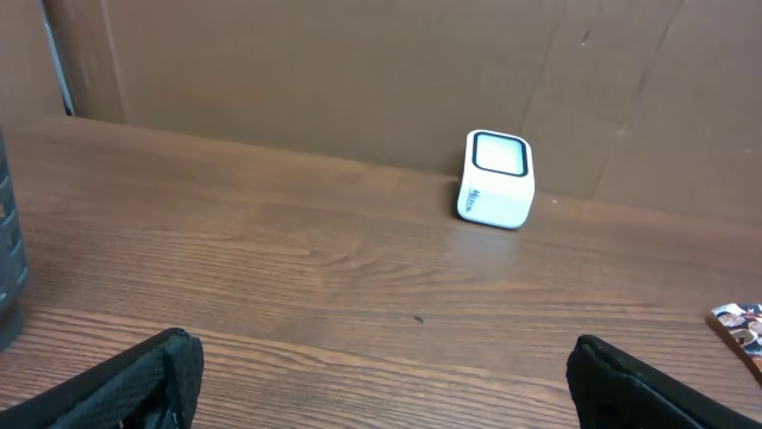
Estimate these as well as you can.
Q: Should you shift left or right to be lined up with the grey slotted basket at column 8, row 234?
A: left
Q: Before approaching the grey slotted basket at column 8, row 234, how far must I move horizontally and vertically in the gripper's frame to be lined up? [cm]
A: left by 23.4 centimeters, then down by 4.4 centimeters
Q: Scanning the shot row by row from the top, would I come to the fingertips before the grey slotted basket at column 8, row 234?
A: no
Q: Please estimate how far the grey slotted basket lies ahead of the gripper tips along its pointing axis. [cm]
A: around 14.0 centimeters
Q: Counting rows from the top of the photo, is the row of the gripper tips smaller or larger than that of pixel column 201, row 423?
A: smaller
